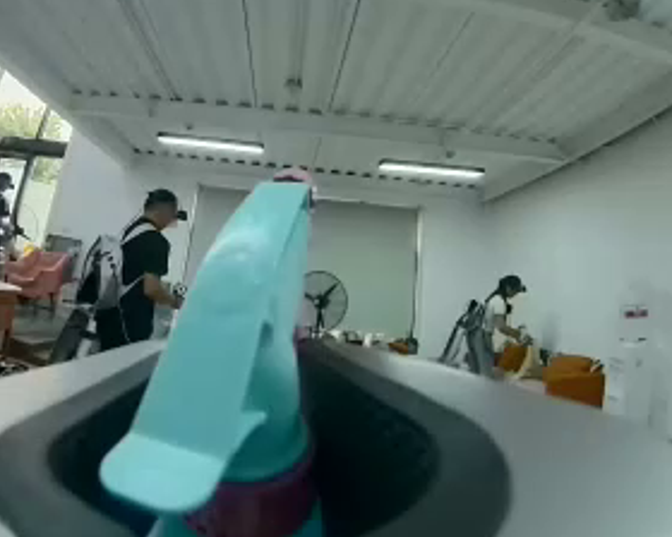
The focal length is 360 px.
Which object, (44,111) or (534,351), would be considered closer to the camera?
(534,351)

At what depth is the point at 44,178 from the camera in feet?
15.686

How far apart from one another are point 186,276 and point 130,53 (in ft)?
10.912

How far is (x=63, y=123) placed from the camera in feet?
15.918

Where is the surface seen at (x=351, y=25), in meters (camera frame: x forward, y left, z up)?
(2.012, -0.162, 1.550)

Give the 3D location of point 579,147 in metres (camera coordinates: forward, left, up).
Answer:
(3.373, -2.554, 1.083)

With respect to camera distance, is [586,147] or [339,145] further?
[339,145]

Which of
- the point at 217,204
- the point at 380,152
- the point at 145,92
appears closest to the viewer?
the point at 145,92

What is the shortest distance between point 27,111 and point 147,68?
475.4cm

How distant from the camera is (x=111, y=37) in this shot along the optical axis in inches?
79.38

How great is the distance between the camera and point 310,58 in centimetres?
239.9

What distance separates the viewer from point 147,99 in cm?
302.9

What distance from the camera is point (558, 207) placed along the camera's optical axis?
3.995 m

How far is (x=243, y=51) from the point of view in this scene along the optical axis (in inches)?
90.86

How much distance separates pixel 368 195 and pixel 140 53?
12.442 feet

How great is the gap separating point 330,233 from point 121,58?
12.247 ft

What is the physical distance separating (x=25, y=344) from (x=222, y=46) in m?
3.295

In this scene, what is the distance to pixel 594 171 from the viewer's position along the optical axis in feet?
11.167

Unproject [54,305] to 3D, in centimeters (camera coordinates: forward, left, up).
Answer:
(397.3, 362.2, -69.8)

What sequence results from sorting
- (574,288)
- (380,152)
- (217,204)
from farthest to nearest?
(217,204) → (380,152) → (574,288)

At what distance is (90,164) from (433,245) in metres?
5.487

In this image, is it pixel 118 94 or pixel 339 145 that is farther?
pixel 339 145

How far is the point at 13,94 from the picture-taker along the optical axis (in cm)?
465.6
